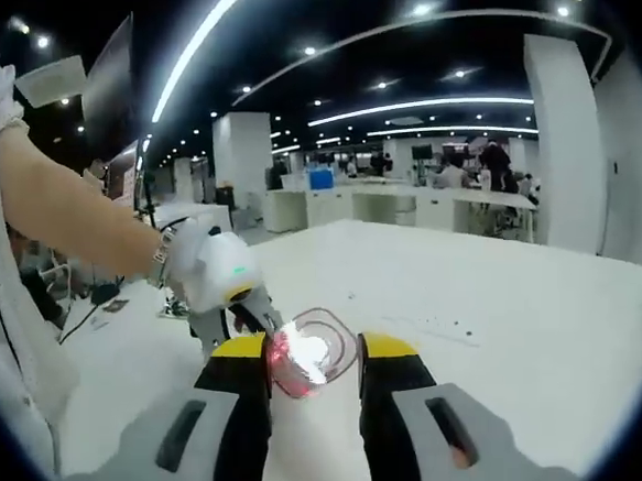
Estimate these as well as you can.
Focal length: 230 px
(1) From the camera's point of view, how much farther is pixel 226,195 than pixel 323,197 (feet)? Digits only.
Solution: 5.0
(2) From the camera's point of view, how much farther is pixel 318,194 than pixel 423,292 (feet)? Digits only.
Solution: 8.3
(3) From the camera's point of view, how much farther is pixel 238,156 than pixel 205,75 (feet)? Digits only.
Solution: 5.7
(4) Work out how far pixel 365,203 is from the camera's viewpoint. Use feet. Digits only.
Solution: 9.3
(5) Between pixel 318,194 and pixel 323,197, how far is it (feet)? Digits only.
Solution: 0.3
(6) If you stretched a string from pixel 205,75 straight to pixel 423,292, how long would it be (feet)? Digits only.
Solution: 13.3
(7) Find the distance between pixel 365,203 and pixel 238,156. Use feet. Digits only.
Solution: 10.0
